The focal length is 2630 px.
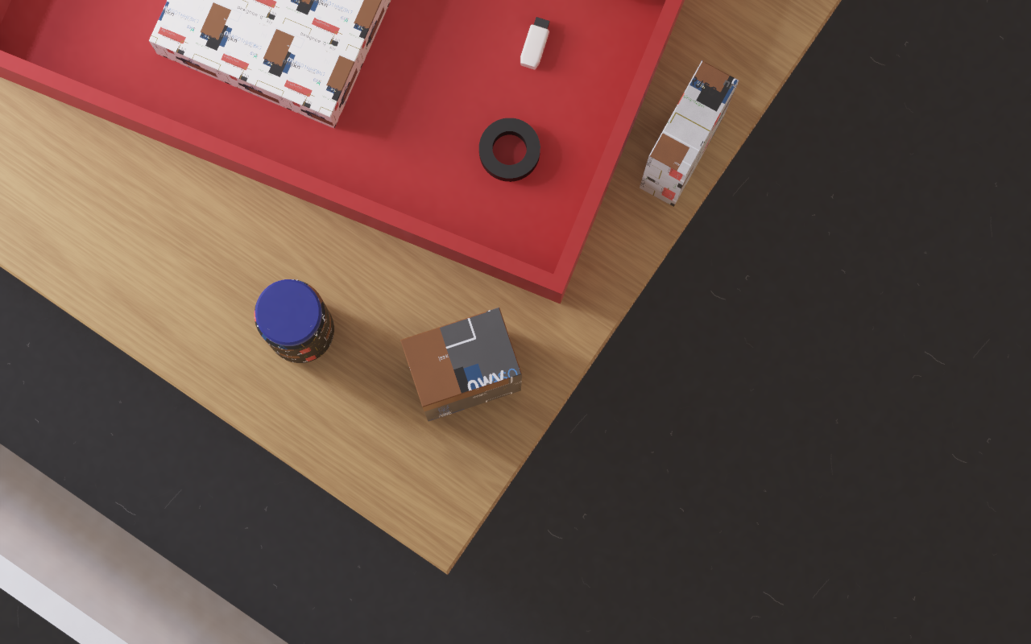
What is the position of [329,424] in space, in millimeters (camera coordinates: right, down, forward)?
(-172, 95, 2428)

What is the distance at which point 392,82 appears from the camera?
246.2 cm

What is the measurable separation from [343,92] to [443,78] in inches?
4.04

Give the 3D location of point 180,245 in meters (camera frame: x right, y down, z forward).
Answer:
(-0.312, -0.071, 2.447)

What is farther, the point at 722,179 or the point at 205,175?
the point at 722,179

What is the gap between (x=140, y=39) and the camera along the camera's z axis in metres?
2.47

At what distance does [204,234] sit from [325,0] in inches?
9.67

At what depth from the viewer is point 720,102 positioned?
2290 mm

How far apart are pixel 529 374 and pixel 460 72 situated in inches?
11.50

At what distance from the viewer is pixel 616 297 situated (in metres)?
2.44

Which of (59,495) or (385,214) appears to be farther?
(59,495)

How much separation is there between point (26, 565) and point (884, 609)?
4.844 feet

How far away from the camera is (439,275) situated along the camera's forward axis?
2.44m

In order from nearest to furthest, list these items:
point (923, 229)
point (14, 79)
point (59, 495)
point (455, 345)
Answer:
point (455, 345) → point (14, 79) → point (59, 495) → point (923, 229)

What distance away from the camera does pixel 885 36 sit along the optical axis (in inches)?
130.18

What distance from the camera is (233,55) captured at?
2.41 metres

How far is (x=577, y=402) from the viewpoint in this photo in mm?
3253
